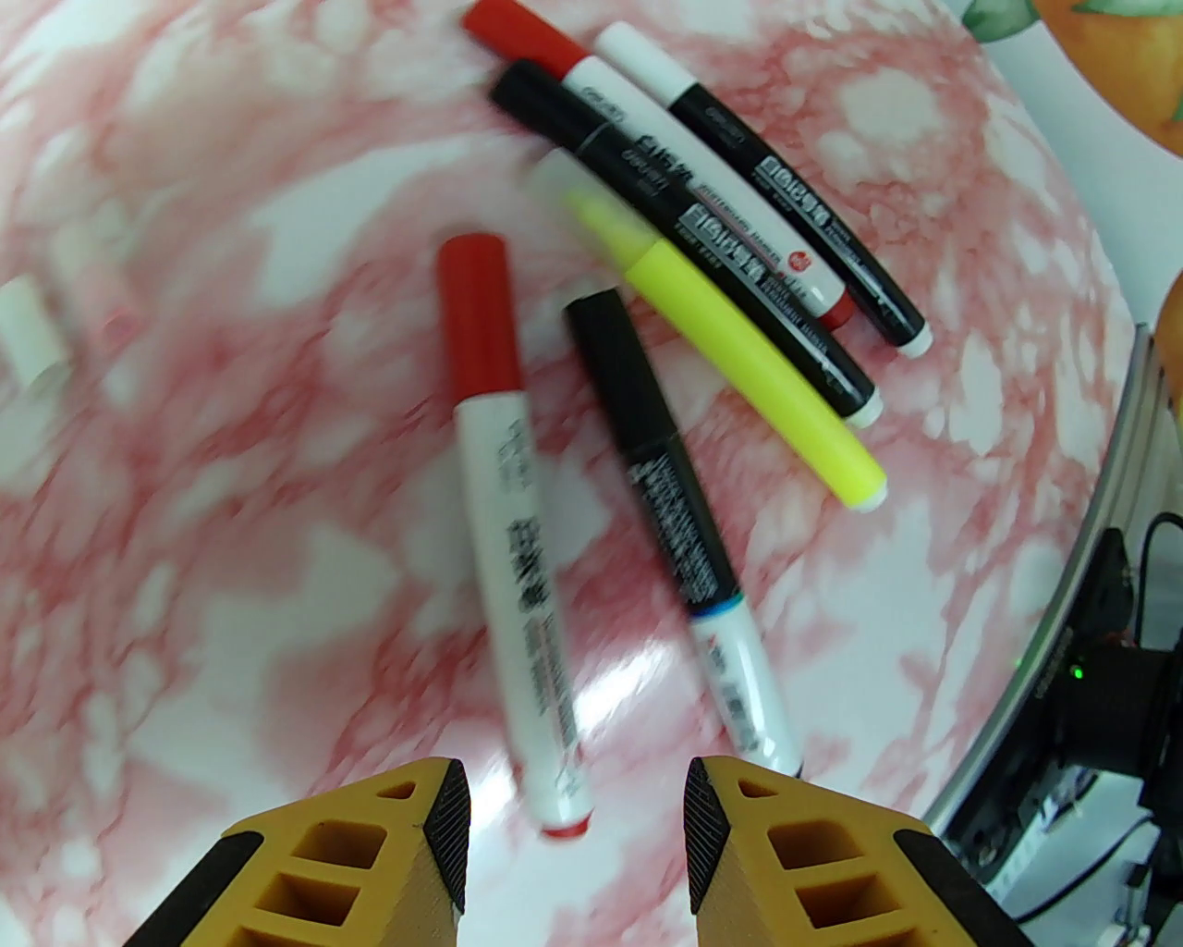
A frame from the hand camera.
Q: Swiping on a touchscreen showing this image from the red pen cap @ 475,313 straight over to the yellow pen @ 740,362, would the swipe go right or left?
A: Right
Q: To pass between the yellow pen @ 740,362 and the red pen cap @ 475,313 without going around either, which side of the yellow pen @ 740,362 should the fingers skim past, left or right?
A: Left
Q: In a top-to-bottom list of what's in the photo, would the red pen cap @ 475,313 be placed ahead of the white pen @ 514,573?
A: Yes
